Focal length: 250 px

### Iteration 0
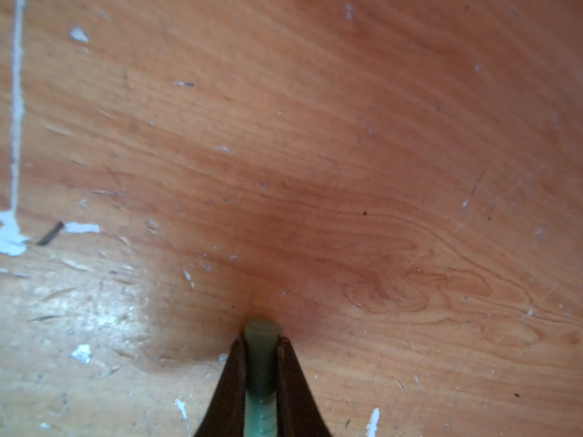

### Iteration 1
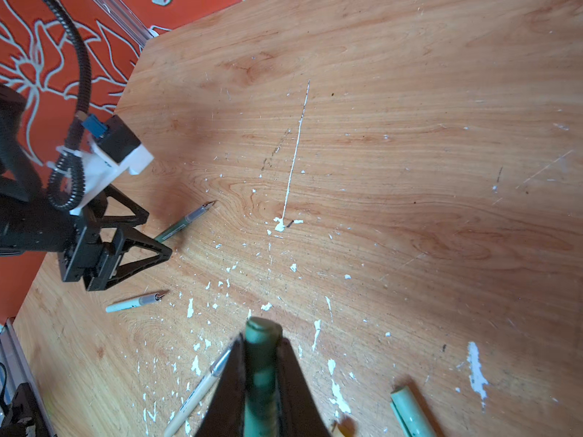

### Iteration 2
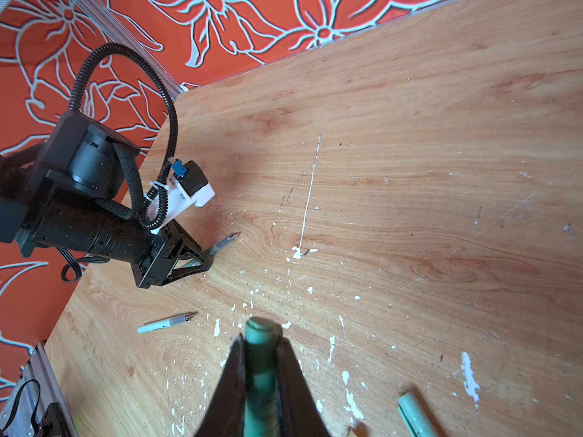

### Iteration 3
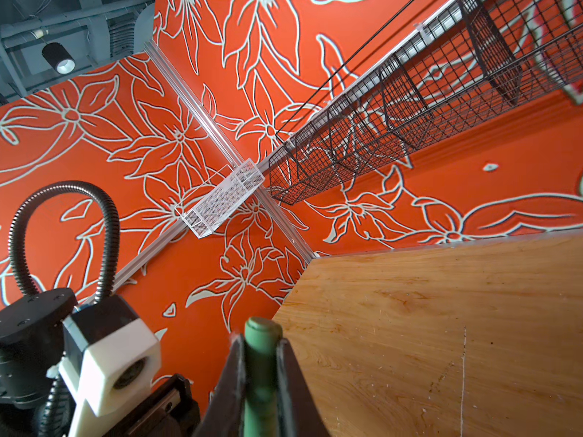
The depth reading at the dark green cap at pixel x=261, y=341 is 8.5 centimeters.
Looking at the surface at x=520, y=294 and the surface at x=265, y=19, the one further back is the surface at x=265, y=19.
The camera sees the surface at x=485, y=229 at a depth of 56.8 centimeters.
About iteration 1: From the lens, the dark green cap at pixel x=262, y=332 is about 8.7 centimeters away.
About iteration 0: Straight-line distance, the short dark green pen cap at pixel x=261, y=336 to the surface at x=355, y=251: 5.0 centimeters.
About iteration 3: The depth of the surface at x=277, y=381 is 8.3 centimeters.
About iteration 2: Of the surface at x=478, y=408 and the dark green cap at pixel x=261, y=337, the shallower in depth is the dark green cap at pixel x=261, y=337.
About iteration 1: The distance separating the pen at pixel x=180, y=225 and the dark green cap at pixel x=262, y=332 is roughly 27.3 centimeters.
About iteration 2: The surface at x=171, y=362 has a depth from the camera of 32.6 centimeters.
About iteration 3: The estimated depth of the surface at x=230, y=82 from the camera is 70.5 centimeters.
